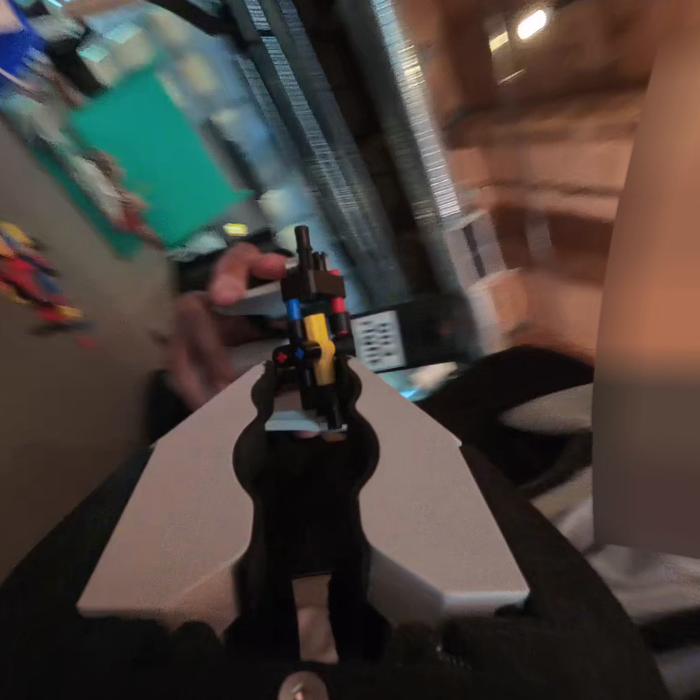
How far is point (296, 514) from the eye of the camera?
0.34m

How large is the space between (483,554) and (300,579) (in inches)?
11.43

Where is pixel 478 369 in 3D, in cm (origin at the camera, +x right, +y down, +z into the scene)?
(12.8, 2.7, 45.3)

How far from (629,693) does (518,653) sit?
1.3cm

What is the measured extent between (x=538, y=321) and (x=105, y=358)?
5.44 m

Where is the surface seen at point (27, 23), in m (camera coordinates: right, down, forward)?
(-0.331, -0.325, 0.453)

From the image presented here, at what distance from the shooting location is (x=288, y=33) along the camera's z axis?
5027 millimetres

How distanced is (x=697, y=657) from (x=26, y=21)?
73.7 cm

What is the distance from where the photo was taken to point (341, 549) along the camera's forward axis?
323mm

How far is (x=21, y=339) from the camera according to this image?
0.24m

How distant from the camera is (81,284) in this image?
15.70 inches

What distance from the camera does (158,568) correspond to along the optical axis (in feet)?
0.20

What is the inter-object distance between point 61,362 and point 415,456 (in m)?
0.27

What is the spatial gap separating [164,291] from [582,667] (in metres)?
0.83

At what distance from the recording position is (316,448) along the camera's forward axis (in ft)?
1.31

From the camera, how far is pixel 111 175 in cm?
106.1

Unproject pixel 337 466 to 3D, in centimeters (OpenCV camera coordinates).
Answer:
(-1.3, 11.0, 37.5)

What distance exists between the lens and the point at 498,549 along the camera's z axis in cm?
7.1
